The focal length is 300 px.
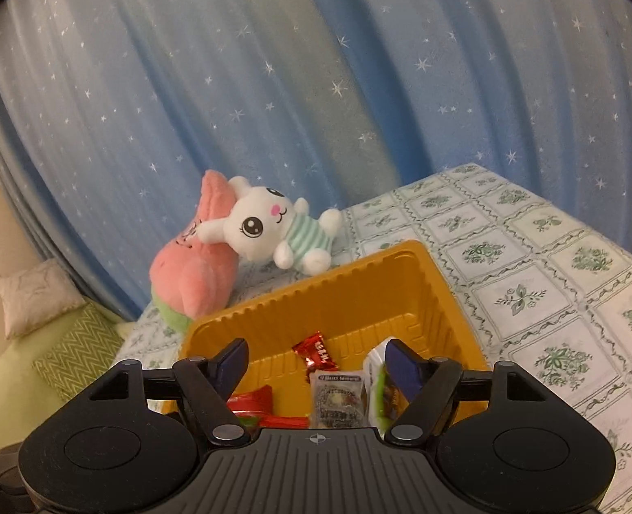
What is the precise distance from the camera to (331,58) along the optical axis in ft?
1.499

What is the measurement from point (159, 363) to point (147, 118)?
632mm

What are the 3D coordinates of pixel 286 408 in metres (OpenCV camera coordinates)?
(-0.028, 0.143, 0.264)

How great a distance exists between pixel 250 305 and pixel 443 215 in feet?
1.003

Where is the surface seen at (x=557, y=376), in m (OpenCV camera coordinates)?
(0.189, 0.090, 0.169)

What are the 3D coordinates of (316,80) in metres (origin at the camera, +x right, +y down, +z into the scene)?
(0.001, -0.324, 0.494)

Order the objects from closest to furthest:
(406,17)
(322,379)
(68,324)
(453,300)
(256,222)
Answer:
1. (453,300)
2. (322,379)
3. (256,222)
4. (406,17)
5. (68,324)

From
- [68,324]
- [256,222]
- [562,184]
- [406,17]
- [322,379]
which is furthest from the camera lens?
[68,324]

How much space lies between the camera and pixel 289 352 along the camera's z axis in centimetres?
32.4

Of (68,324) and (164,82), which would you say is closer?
(164,82)

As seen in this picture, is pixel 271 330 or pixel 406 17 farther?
pixel 406 17

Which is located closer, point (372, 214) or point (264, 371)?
point (264, 371)

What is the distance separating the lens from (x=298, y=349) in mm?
303

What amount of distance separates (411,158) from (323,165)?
0.642ft

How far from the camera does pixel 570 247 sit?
0.828 feet

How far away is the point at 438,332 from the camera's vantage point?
0.715 ft

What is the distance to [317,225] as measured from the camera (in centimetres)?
44.8

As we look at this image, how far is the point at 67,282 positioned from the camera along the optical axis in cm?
102.1

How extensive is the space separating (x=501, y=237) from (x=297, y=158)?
48.7 cm

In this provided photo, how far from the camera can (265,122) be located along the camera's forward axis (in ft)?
2.089

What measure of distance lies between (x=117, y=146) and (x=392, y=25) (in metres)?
0.781

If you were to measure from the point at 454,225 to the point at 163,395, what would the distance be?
0.406 meters

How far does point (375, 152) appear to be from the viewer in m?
0.546
